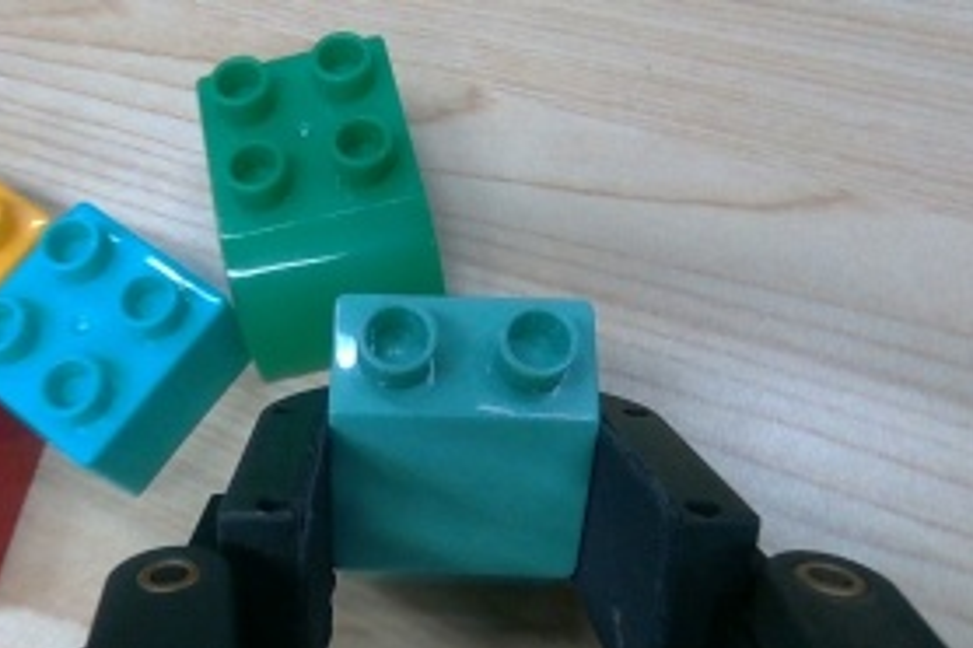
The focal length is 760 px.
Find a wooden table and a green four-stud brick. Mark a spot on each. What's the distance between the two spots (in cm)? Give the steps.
Wooden table: at (866, 229), depth ≈ 12.4 cm
Green four-stud brick: at (313, 183), depth ≈ 11.4 cm
Difference across the image ≈ 9.0 cm
Depth difference = 12.4 − 11.4 = 1.0 cm
Straight-line distance = √(difference across the image² + depth difference²) = √(9.0² + 1.0²) = 9.1 cm
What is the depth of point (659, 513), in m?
0.068
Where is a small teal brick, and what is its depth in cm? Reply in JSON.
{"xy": [467, 429], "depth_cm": 7.9}
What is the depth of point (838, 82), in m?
0.133
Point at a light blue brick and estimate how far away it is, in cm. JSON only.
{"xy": [92, 341], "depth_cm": 11.1}
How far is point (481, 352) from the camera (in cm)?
7.9
